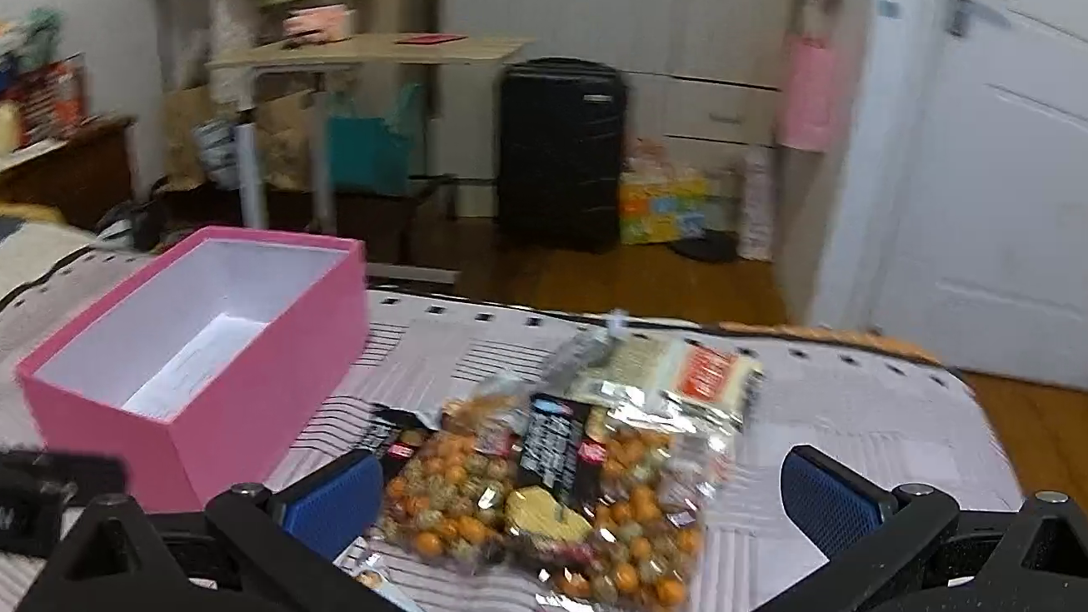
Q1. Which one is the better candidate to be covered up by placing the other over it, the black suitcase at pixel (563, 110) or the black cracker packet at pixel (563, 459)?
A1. the black cracker packet

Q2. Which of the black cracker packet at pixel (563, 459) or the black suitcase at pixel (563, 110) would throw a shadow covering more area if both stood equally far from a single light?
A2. the black suitcase

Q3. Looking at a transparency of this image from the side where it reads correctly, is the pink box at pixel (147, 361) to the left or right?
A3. left

